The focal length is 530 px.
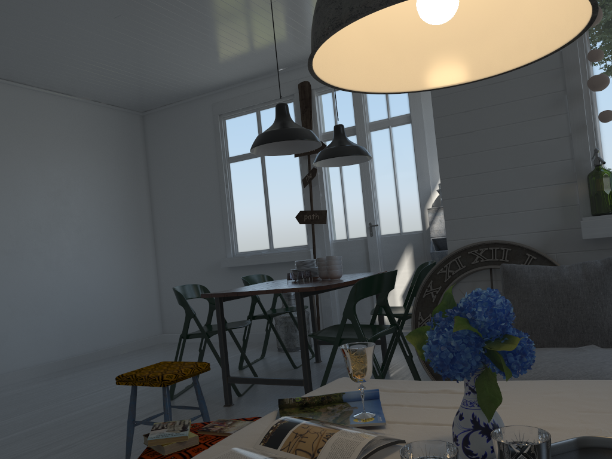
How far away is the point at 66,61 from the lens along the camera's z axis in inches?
242

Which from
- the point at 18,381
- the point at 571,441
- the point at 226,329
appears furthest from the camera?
the point at 18,381

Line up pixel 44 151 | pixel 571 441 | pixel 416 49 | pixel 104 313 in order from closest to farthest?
pixel 571 441 → pixel 416 49 → pixel 44 151 → pixel 104 313

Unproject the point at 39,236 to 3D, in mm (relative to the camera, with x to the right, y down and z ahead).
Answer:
(-3389, -27, 6730)

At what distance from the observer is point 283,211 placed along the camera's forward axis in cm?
730

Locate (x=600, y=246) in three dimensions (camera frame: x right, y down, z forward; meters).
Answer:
(1.85, 0.05, 3.32)

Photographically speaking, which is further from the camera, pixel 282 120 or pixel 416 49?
pixel 282 120

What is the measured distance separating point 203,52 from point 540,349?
5.12 meters

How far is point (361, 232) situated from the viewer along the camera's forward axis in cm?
674

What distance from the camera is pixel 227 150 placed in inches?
305

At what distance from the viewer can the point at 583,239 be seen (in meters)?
3.37

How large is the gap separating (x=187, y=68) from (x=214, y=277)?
2951mm

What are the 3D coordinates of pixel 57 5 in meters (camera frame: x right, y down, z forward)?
(-2.29, -2.15, 4.87)

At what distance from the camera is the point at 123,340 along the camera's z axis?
7.71 meters

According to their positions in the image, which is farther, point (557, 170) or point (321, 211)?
point (321, 211)

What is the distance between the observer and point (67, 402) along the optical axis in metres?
5.01

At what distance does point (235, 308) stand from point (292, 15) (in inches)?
160

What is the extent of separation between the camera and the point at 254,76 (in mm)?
7290

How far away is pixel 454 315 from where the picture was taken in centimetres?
106

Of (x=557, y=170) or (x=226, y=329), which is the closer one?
(x=557, y=170)

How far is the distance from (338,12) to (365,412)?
39.0 inches

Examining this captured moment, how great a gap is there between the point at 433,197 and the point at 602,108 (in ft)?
9.51

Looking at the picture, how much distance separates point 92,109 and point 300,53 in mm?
3214
